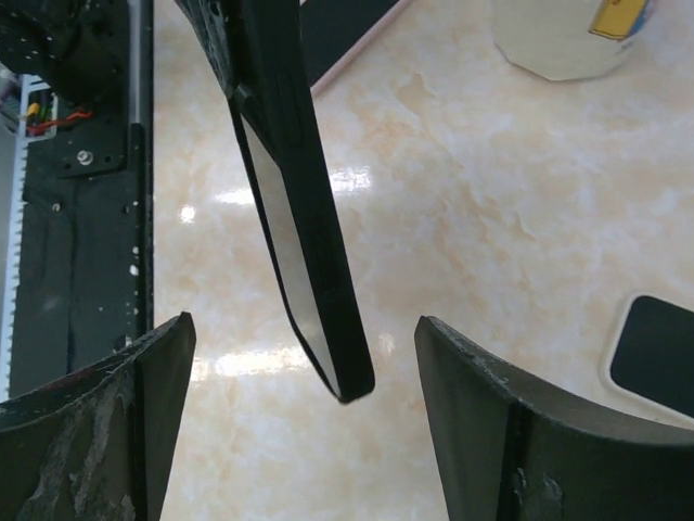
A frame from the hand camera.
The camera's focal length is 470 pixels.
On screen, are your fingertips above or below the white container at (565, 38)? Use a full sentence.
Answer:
The fingertips appear below the white container at (565, 38) in the picture.
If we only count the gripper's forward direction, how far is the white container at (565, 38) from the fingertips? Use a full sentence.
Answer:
Measured along the approach axis, the fingertips are short of the white container by 30.4 centimetres.
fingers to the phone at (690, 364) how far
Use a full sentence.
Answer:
The phone at (690, 364) lies roughly 30.8 centimetres from the fingertips.
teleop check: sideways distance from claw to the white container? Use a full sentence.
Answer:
The off-center distance of the white container from the gripper centerline is 20.7 centimetres to the right.
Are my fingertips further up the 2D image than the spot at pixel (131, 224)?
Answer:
No.
